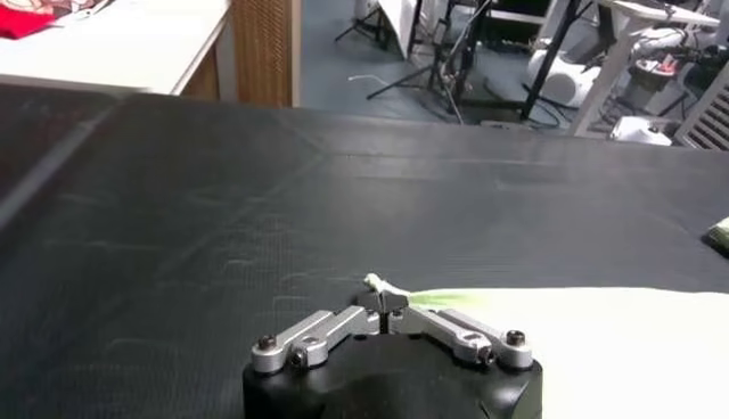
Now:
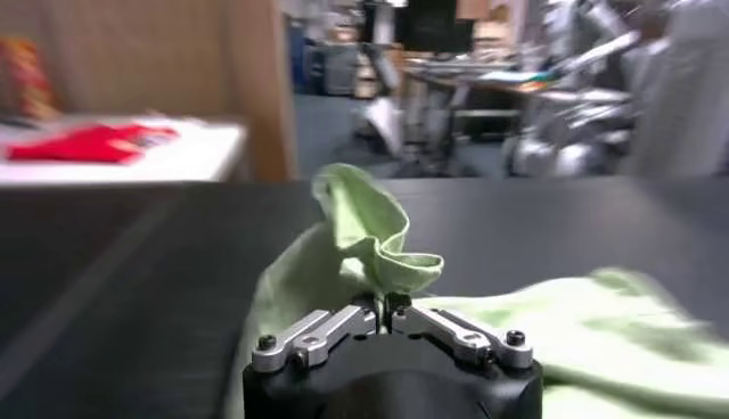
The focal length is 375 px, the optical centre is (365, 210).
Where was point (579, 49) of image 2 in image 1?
out of view
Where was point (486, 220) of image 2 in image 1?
[657, 237]
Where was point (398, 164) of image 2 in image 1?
[404, 66]
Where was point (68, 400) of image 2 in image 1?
out of view
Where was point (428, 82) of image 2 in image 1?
out of view
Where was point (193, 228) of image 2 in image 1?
[124, 208]
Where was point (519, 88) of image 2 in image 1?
out of view
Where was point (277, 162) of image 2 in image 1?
[274, 55]
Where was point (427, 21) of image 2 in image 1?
out of view
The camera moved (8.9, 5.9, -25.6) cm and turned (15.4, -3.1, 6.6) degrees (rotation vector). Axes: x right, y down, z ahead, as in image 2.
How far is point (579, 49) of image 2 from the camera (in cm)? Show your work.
Same point in image 1: out of view, so can't triangulate
Depth by eye ≈ 255.0 cm
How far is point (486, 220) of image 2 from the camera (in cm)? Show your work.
Same point in image 1: (657, 237)
Lens distortion: small
With the camera's turn undone = (657, 237) rotated by (-15.4, 3.1, -6.6) degrees = (713, 307)
Disparity in x = 713 − 486 = 227 px
Pixels from centre = 713 − 365 = 348 px
Depth = (focal length × move right − pixels from centre × move ahead) ÷ disparity = (375 × 8.9 − 348 × (-25.6)) ÷ 227 = (3337.5 − (-8908.8)) ÷ 227 = 12246.3 ÷ 227 = 53.9 cm
